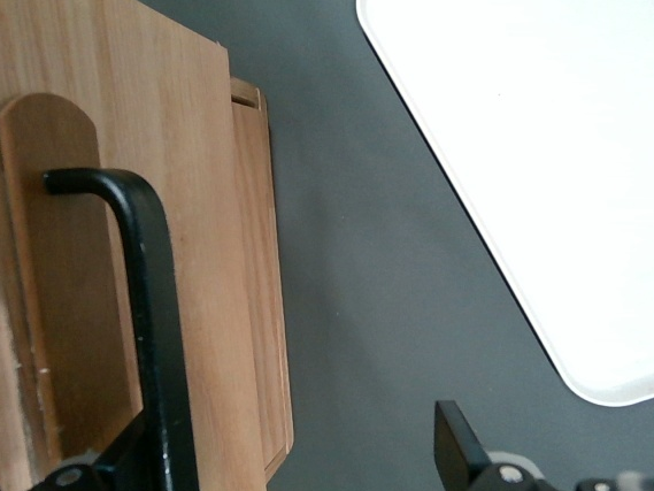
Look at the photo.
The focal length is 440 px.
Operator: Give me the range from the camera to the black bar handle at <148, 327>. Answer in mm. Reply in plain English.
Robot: The camera is 117 mm from the black bar handle at <148, 327>.
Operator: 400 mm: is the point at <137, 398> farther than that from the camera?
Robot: Nope.
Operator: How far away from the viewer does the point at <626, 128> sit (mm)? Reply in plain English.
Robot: Roughly 307 mm from the viewpoint.
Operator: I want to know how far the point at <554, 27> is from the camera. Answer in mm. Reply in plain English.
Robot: It's roughly 314 mm from the lens.
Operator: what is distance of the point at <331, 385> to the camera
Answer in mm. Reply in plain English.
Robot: I'd estimate 417 mm.
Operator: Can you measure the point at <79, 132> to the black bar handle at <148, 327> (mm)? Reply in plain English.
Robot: I get 80 mm.
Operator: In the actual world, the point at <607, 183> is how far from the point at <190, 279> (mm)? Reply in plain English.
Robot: Roughly 292 mm.
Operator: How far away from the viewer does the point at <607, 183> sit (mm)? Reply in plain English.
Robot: Approximately 315 mm.
